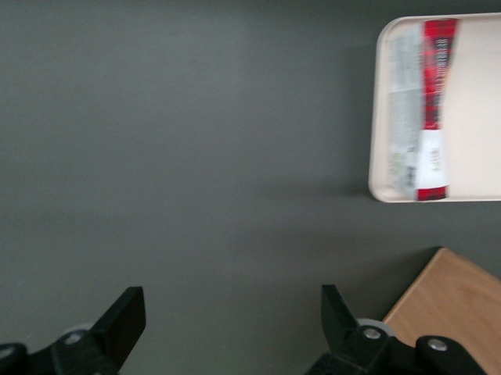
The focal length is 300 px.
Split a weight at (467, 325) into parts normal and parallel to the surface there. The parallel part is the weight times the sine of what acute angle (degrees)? 90
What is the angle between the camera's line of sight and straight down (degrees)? 14
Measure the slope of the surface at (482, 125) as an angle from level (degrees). 0
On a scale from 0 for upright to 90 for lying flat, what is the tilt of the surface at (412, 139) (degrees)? 2
